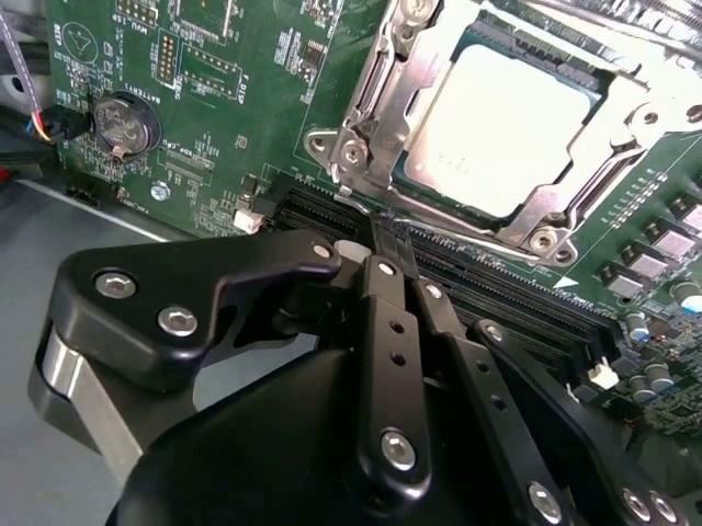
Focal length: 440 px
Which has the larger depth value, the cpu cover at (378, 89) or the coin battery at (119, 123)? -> the coin battery
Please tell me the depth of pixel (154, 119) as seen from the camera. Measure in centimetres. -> 15 centimetres
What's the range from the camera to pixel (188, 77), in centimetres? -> 14 centimetres
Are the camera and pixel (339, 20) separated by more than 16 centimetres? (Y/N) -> N
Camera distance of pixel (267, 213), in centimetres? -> 14 centimetres
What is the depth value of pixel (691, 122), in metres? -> 0.12 metres
